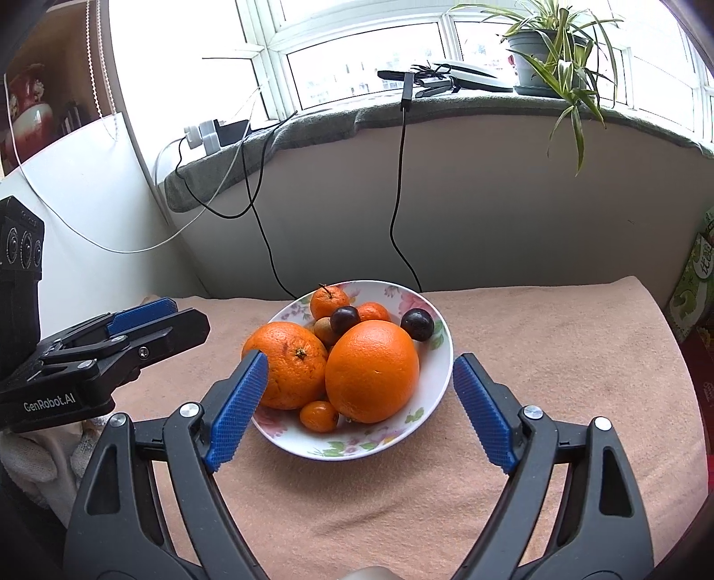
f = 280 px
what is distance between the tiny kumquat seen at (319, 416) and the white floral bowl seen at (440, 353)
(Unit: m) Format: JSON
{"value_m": 0.102}
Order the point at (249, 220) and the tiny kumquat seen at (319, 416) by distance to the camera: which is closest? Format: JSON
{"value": "tiny kumquat seen at (319, 416)"}
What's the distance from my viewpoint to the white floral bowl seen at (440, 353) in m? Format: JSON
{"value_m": 0.201}
